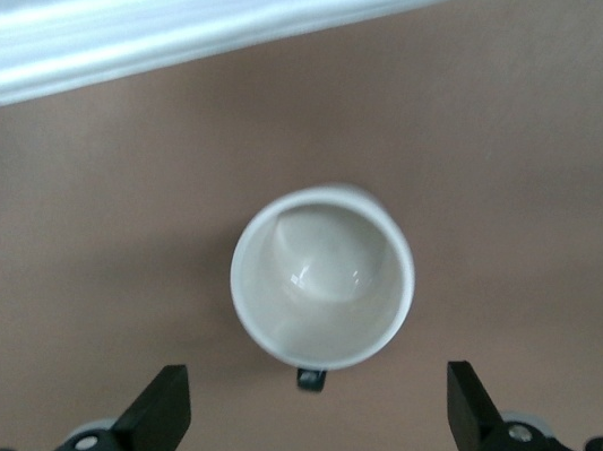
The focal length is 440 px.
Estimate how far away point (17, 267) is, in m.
0.316
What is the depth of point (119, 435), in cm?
11.1
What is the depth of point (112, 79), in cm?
29.4
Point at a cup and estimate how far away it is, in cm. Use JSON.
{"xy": [321, 267], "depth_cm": 30.1}
